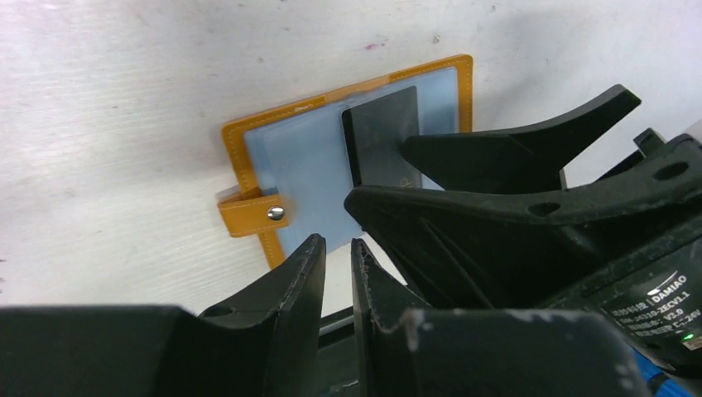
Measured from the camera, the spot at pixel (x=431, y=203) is 14.0 cm away.
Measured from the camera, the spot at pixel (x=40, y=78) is 14.8 cm away.
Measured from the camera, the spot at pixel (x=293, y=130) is 20.2 cm away.
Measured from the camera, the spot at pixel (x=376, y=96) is 21.4 cm away.
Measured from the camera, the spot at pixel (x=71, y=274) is 19.0 cm away.
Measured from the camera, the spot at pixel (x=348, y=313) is 29.6 cm away.
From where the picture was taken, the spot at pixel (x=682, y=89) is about 34.6 cm away.
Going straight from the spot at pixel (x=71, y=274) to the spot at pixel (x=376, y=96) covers 19.5 cm.
